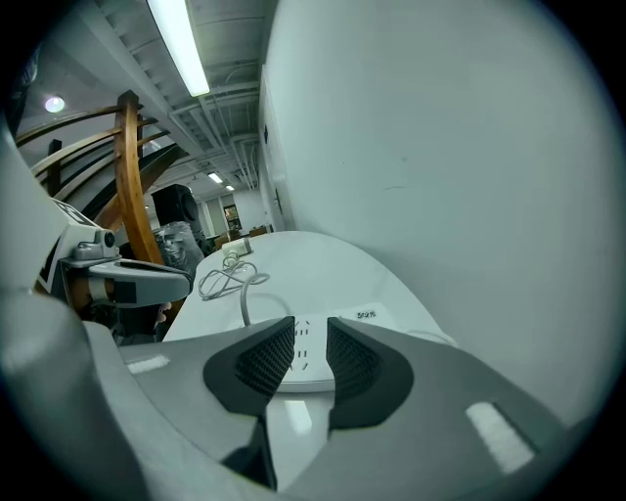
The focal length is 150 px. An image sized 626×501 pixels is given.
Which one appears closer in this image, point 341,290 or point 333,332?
point 333,332

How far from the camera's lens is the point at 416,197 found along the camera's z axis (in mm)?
220

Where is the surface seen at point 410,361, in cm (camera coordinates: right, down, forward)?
(4.1, 4.7, 4.7)

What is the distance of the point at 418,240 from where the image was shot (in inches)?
9.49

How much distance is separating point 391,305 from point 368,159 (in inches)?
11.75

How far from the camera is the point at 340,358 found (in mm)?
81

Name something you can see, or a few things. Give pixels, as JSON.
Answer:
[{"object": "curved white wall", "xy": [441, 147]}, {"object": "strip light", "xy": [180, 45]}]

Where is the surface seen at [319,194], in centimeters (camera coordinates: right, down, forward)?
(3.1, -22.2, 59.0)

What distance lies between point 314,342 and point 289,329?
6.7 centimetres

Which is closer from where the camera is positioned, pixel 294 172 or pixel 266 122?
pixel 294 172

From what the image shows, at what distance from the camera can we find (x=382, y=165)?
0.863 feet

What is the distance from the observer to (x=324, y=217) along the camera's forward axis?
62.0 centimetres

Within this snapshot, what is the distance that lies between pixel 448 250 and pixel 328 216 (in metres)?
0.438

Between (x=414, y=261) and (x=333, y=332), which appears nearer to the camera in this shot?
(x=333, y=332)

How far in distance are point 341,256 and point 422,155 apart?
0.294 m

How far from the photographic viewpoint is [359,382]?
6.1 centimetres

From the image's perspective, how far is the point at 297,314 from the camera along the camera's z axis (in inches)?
9.10

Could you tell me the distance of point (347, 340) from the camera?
7.6cm
